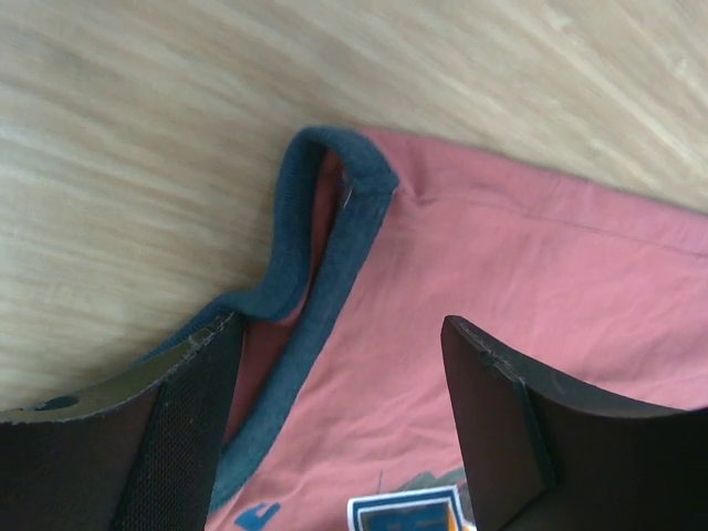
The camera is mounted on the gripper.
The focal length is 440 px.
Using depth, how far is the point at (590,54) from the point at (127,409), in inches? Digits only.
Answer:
7.2
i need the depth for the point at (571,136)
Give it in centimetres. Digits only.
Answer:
17.0
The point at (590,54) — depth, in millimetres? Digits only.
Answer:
158
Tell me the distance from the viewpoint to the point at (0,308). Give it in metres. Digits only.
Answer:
0.126
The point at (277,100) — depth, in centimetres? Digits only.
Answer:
12.8
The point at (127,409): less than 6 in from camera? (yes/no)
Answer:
yes
